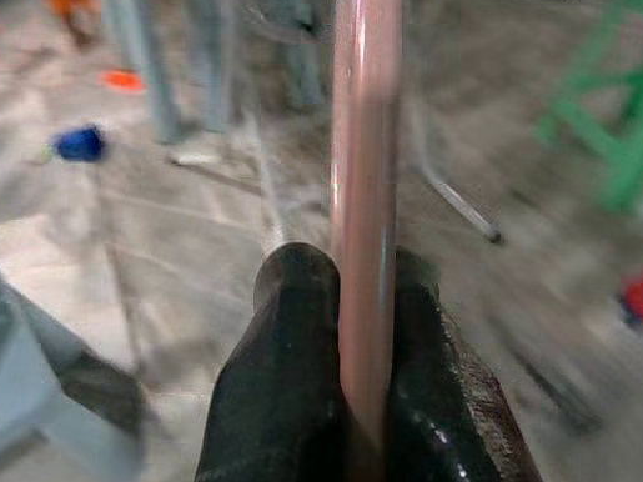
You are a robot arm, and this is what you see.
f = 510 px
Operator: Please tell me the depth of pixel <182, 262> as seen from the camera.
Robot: around 107.2 cm
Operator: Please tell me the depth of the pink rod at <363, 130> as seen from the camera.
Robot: around 6.5 cm
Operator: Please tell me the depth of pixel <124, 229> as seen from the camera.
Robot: around 113.3 cm
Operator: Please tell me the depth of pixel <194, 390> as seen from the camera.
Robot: around 89.7 cm
